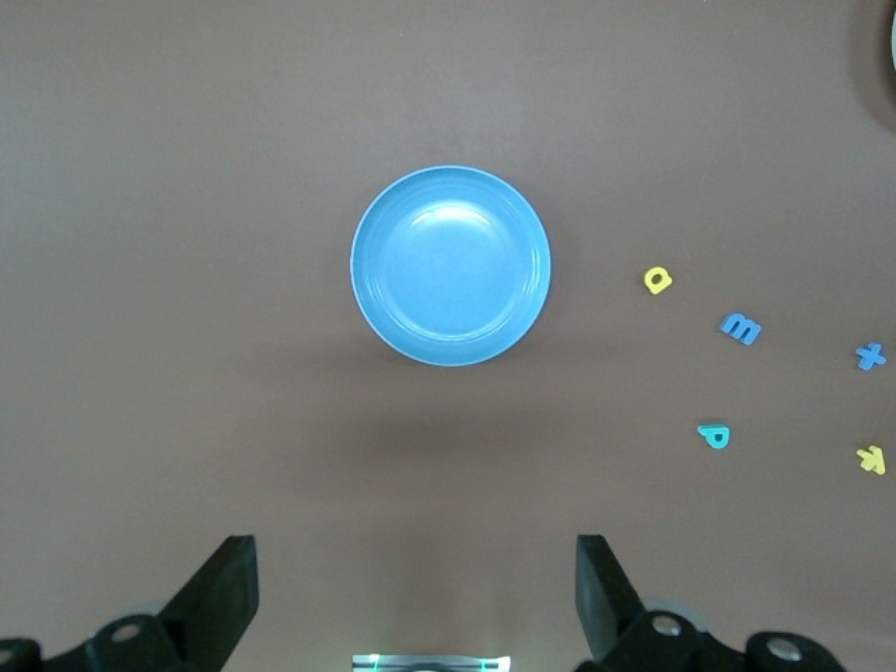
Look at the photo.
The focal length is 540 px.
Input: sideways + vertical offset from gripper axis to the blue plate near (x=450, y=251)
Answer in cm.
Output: Right by 0.7 centimetres, up by 12.0 centimetres.
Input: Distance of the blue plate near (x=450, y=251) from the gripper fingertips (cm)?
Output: Roughly 41.7 centimetres.
